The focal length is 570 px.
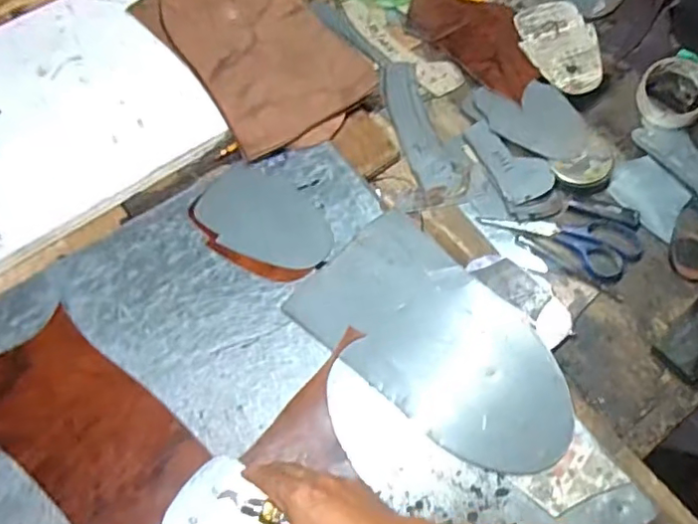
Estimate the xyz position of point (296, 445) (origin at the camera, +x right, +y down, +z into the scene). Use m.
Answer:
(-0.049, 0.175, 0.536)

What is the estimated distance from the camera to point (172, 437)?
1.813 ft

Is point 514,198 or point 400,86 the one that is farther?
point 400,86

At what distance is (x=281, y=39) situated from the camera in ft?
2.499

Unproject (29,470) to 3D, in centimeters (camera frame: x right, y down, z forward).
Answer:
(-30.0, 19.9, 55.8)

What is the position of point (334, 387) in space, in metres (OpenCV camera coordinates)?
(-0.013, 0.124, 0.561)

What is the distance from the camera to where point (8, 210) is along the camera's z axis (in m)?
0.701

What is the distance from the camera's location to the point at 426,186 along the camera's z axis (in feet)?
2.288

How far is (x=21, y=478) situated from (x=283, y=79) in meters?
0.515

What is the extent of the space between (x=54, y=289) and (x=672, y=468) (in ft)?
4.121

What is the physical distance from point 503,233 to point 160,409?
1.341ft

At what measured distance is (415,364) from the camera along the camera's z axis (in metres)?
0.559

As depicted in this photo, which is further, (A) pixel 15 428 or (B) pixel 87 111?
(B) pixel 87 111

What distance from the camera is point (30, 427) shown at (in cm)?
57.3

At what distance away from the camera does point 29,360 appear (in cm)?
61.3

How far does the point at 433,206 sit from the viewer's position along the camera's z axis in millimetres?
683

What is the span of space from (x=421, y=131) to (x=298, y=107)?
151 millimetres

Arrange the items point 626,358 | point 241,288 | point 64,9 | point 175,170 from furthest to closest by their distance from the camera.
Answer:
point 64,9, point 175,170, point 241,288, point 626,358

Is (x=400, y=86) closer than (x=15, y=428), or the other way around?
(x=15, y=428)

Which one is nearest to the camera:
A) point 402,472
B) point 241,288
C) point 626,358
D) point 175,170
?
point 402,472

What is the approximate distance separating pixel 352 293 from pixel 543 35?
0.443 m

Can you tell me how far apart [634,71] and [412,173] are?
0.342 meters

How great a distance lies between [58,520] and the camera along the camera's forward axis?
1.743 feet
